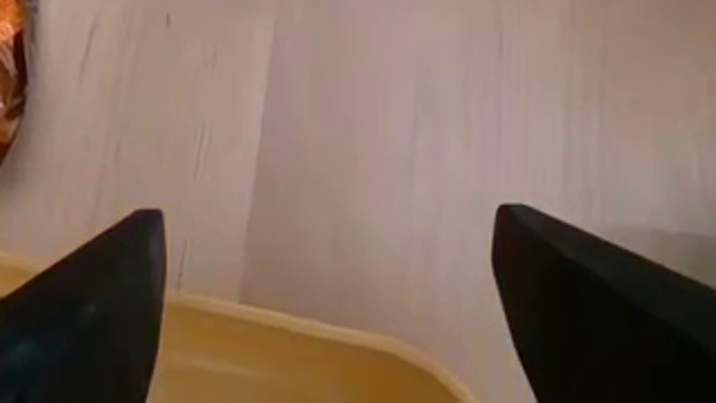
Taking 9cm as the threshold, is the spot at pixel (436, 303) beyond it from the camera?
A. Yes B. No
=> A
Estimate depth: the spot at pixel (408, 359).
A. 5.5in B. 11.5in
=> A
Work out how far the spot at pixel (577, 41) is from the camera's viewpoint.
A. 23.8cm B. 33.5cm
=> A
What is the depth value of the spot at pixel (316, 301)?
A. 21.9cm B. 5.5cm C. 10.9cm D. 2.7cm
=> A
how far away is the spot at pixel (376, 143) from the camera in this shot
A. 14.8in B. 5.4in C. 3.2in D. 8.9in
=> D
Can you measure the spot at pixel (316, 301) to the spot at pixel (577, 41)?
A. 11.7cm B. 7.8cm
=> A
